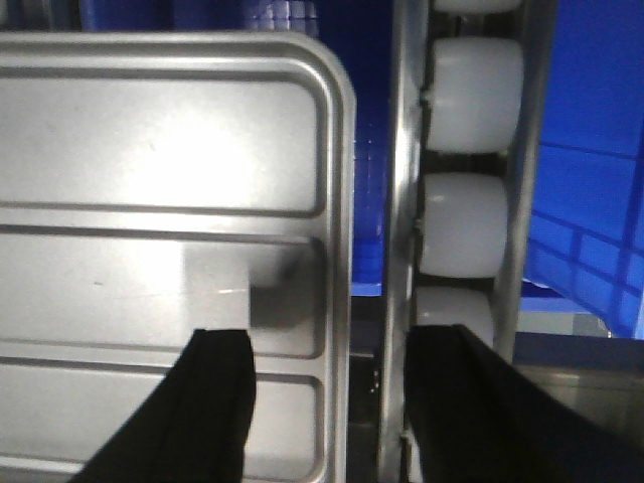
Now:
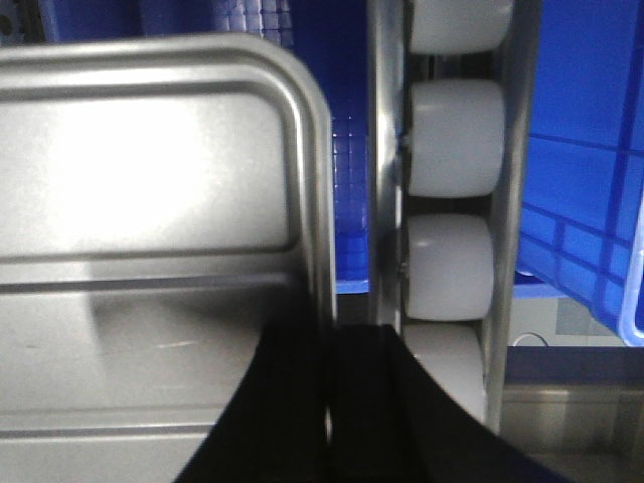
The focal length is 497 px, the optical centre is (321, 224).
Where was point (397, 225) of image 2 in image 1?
[415, 179]
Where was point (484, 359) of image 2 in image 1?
[494, 321]
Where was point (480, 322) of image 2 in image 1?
[491, 281]
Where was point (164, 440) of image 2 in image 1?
hidden
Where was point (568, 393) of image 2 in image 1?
[578, 378]
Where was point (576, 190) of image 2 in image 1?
[593, 200]
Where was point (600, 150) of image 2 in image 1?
[619, 159]
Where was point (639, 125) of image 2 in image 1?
out of view
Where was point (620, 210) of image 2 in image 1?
[637, 220]
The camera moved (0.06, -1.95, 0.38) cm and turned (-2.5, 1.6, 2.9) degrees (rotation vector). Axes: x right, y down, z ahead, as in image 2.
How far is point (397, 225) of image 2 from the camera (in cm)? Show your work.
Same point in image 1: (415, 179)
Lens distortion: small
Corrected for the turn = (415, 179) rotated by (2.5, -1.6, -2.9) degrees = (398, 153)
Parallax in y = 153 - 225 = -72 px
Pixels from centre = 153 - 224 = -71 px
Depth = (focal length × move down - pixels from centre × move ahead) / parallax = (497 × (-1.95) - (-71) × 0.38) / (-72) = (-969.15 - (-26.98)) / (-72) = -942.17 / (-72) = 13.1 cm
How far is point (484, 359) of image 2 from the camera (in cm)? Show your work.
Same point in image 1: (494, 321)
Lens distortion: small
Corrected for the turn = (494, 321) rotated by (2.5, -1.6, -2.9) degrees = (481, 290)
Parallax in y = 290 - 359 = -69 px
Pixels from centre = 290 - 224 = 66 px
Depth = (focal length × move down - pixels from centre × move ahead) / parallax = (497 × (-1.95) - 66 × 0.38) / (-69) = (-969.15 - 25.08) / (-69) = -994.23 / (-69) = 14.4 cm
